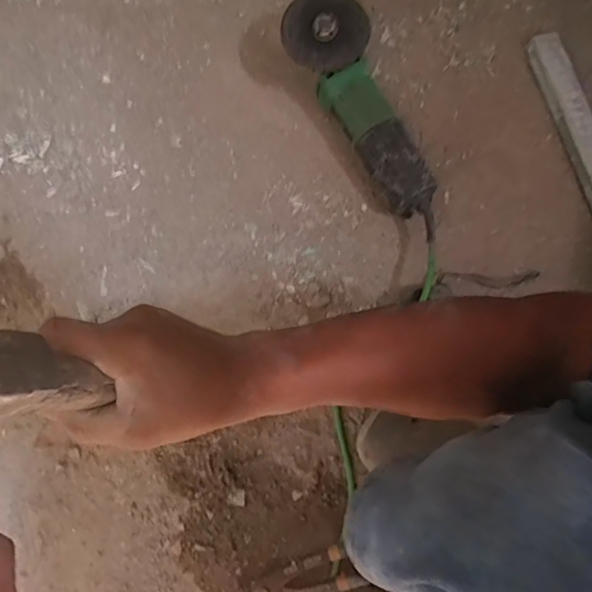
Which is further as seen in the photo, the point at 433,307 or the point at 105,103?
the point at 105,103

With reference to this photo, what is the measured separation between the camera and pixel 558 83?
24.30 inches

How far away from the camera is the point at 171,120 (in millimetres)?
633

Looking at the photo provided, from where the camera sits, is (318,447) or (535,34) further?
(535,34)

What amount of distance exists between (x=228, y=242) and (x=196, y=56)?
254 millimetres

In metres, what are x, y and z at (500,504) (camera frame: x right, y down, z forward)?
(0.081, 0.083, 0.206)

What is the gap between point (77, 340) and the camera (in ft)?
0.83

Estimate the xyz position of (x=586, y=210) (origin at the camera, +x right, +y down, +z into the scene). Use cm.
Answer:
(33.9, -10.0, 60.1)

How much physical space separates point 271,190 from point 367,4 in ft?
0.94

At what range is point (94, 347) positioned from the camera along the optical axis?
0.26 metres

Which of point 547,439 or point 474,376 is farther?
point 474,376

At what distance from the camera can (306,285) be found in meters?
0.59

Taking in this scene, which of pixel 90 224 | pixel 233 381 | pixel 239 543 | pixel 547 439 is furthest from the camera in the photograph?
pixel 90 224

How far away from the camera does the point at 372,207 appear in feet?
2.01

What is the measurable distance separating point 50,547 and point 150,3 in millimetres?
675

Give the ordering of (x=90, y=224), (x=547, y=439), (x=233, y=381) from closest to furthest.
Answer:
(x=547, y=439)
(x=233, y=381)
(x=90, y=224)

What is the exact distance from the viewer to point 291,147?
62.2 cm

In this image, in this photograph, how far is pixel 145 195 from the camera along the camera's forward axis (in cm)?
61.6

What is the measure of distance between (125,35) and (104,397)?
22.32 inches

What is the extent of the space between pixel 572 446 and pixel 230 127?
1.763ft

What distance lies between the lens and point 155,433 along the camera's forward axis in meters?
0.29

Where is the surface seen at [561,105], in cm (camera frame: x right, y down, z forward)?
(31.8, -22.9, 61.4)

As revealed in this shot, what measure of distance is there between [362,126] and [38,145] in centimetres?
40.4
